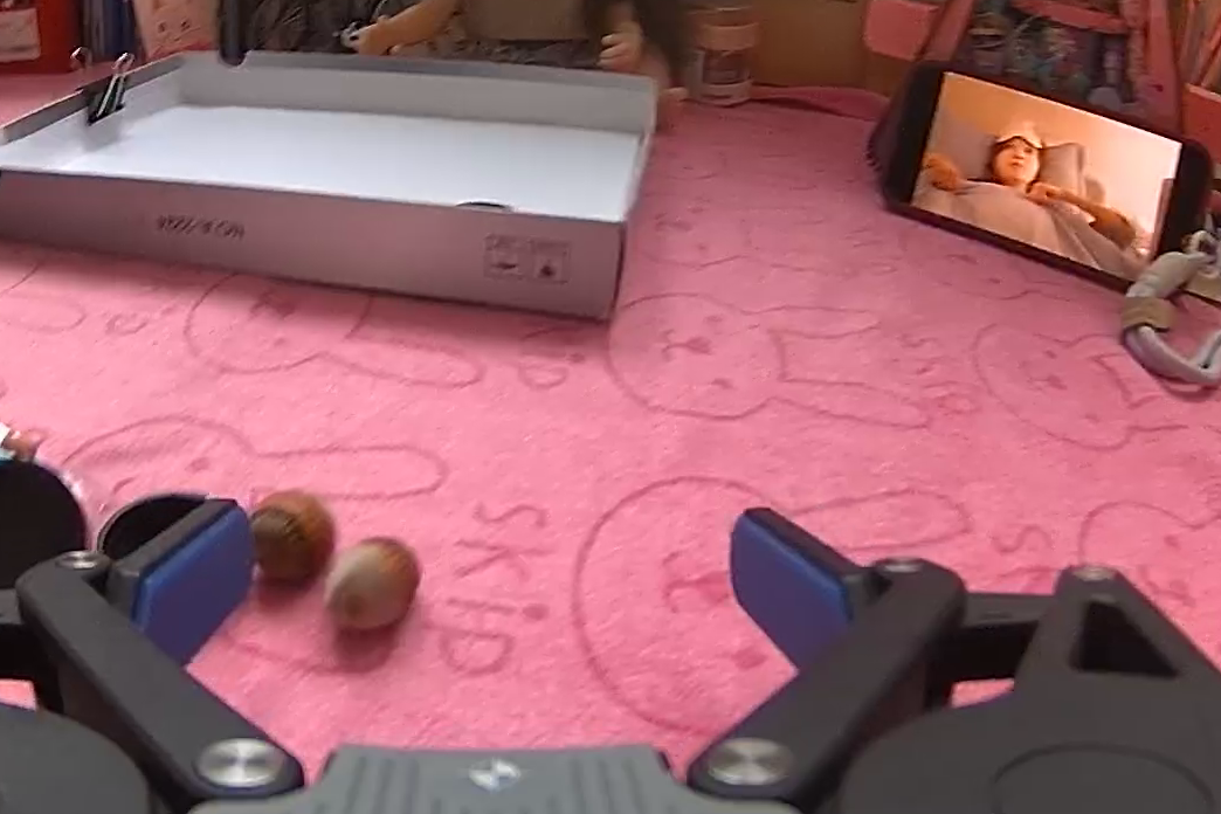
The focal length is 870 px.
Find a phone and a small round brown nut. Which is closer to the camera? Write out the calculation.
Phone: pixel (1064, 184), depth ≈ 34.9 cm
Small round brown nut: pixel (376, 574), depth ≈ 16.7 cm
Depths: 16.7 < 34.9
Closer to the camera: small round brown nut
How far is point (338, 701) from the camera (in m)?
0.155
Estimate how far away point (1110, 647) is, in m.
0.070
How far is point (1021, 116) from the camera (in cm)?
36.3
